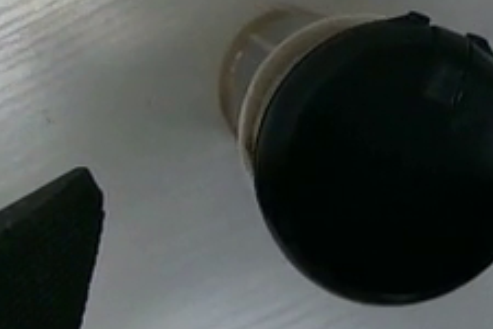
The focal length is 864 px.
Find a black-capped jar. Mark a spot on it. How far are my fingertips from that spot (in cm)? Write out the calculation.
Where the fingertips would meet: at (297, 183), depth: about 14.9 cm
Black-capped jar: at (389, 157), depth: about 11.8 cm
Forward = object depth - fingertip depth = 11.8 - 14.9 = -3.1 cm
Right of the fingertips: about 1.4 cm
Down from the fingertips: about -0.7 cm
Straight-line distance = sqrt(forward^2 + right^2 + down^2) = sqrt((-3.1)^2 + 1.4^2 + (-0.7)^2) = 3.5 cm
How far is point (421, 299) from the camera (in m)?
0.122
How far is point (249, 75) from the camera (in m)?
0.178
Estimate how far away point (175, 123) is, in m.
0.216
